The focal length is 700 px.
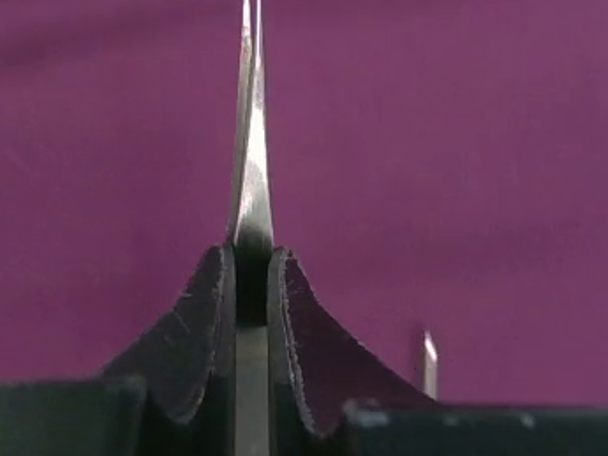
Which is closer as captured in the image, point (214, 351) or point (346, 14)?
point (214, 351)

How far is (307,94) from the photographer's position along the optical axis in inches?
8.72

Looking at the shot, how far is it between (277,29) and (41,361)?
0.132 m

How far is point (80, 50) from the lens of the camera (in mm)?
208

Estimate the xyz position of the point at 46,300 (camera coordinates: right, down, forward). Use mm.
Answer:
(-83, 23, 221)

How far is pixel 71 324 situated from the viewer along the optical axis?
22.4cm

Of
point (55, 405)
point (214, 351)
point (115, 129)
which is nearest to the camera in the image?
point (55, 405)

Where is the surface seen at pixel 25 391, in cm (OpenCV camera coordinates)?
(-1.4, 0.8, 3.4)

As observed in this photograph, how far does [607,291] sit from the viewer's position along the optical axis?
0.822 feet

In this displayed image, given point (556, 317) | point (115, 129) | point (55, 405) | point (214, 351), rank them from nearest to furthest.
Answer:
point (55, 405) < point (214, 351) < point (115, 129) < point (556, 317)

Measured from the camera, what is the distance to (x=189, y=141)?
0.219 m

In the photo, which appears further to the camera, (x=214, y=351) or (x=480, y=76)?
(x=480, y=76)

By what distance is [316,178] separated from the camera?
8.94 inches

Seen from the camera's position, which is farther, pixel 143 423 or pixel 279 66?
pixel 279 66

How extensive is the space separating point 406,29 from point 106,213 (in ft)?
0.371

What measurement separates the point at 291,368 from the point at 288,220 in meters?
0.145

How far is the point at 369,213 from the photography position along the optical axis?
0.232m

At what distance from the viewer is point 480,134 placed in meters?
0.233

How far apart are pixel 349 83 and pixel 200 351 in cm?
15.0

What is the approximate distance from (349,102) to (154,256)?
0.264 ft

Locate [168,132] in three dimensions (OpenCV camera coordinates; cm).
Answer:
(-4.3, -3.0, 21.7)

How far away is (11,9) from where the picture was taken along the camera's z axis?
20.3 cm

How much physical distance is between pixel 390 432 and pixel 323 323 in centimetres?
6.8
